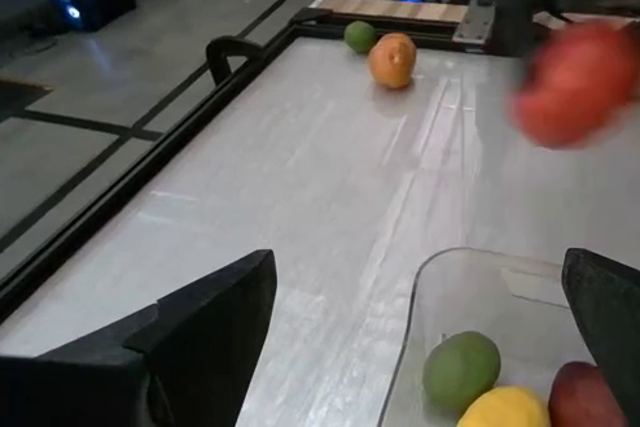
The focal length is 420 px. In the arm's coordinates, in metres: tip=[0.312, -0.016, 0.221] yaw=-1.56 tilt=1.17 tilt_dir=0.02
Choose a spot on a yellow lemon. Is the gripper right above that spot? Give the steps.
Yellow lemon: at (511, 406)
Where the gripper would land: below the picture
Gap right in the picture: about 0.062 m
Gap up in the picture: about 0.029 m
Picture right, in the arm's axes = (cos(yaw), sin(yaw)) = (cos(-1.56), sin(-1.56)) = (0.011, -1.000)
Picture up, in the arm's axes = (-sin(yaw), cos(yaw)) = (1.000, 0.011)
Move = gap right * picture right + gap up * picture up = 0.062 * (0.011, -1.000) + 0.029 * (1.000, 0.011) = (0.030, -0.062) m
Goal = tip + move = (0.312, -0.016) + (0.030, -0.062) = (0.342, -0.078) m
Distance to move = sqrt(0.030^2 + (-0.062)^2) = 0.069 m
Lined up (within 0.02 m)? 0.069 >= 0.02, so no
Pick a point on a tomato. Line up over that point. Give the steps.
Tomato: at (591, 62)
Where the gripper would land: below the picture
Gap right in the picture: about 0.102 m
Gap up in the picture: about 0.144 m
Picture right, in the arm's axes = (cos(yaw), sin(yaw)) = (cos(-1.56), sin(-1.56)) = (0.011, -1.000)
Picture up, in the arm's axes = (-sin(yaw), cos(yaw)) = (1.000, 0.011)
Move = gap right * picture right + gap up * picture up = 0.102 * (0.011, -1.000) + 0.144 * (1.000, 0.011) = (0.145, -0.100) m
Goal = tip + move = (0.312, -0.016) + (0.145, -0.100) = (0.457, -0.116) m
Distance to move = sqrt(0.145^2 + (-0.100)^2) = 0.176 m
Lined up before moving (within 0.02 m)? 0.176 >= 0.02, so no
